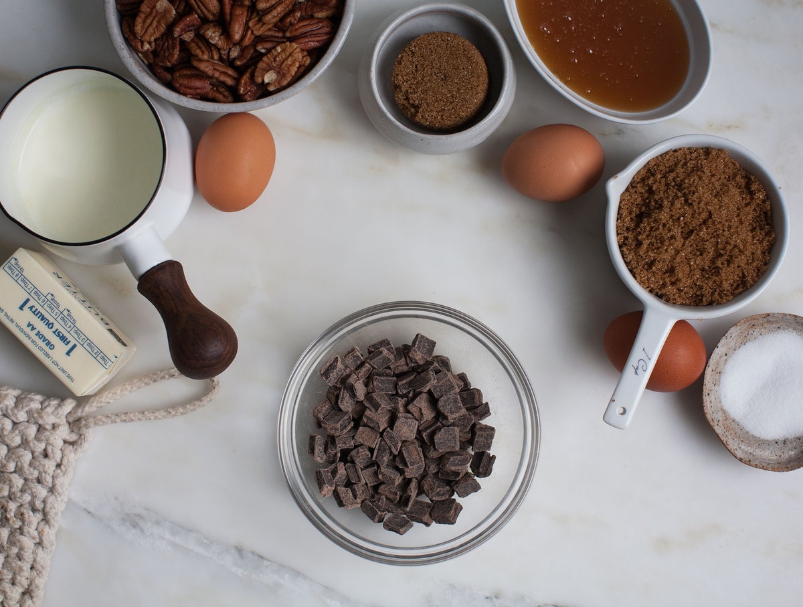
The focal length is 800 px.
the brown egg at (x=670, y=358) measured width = 41 mm
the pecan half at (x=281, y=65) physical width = 19 mm
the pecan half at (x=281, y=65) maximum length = 28 mm
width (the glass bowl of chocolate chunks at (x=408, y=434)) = 143 mm
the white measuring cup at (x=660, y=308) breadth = 80 mm
